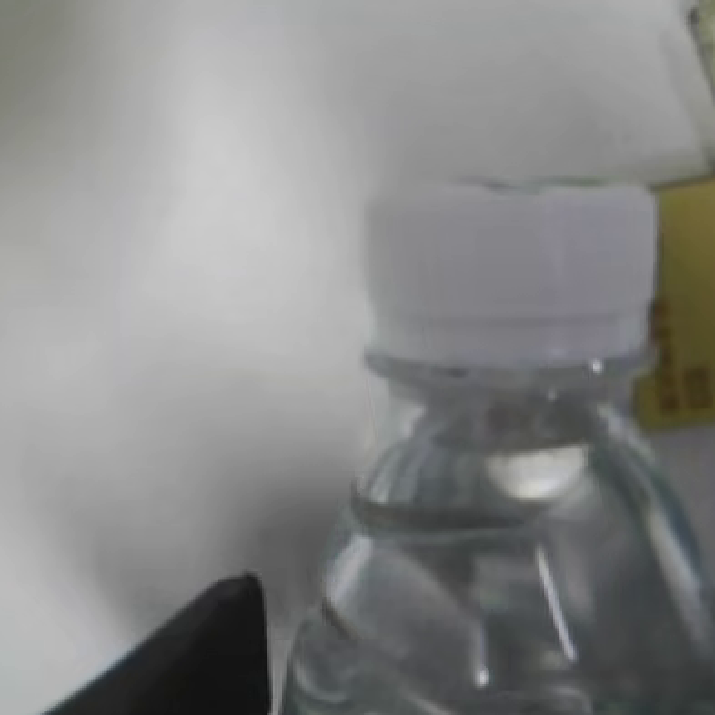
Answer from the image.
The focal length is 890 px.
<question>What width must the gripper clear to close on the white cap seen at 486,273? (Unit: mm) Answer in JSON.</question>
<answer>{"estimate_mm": 23}</answer>
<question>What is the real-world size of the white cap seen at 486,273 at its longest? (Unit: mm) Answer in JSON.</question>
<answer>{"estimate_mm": 39}</answer>
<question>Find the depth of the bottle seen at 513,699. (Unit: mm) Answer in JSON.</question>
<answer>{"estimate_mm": 103}</answer>
